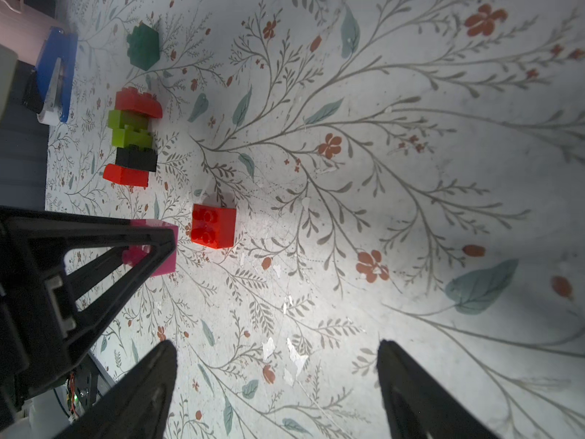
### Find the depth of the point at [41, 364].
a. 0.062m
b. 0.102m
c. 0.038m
b

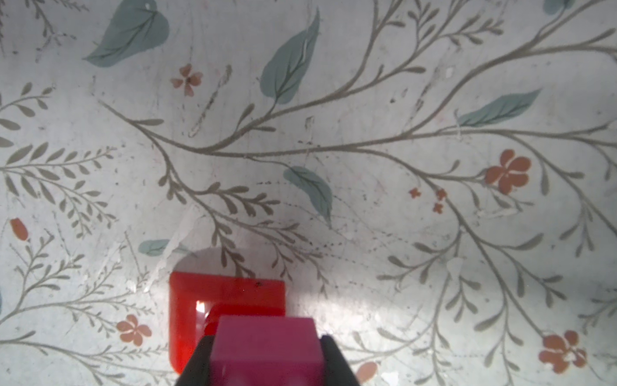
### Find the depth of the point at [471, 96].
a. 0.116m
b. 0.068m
a

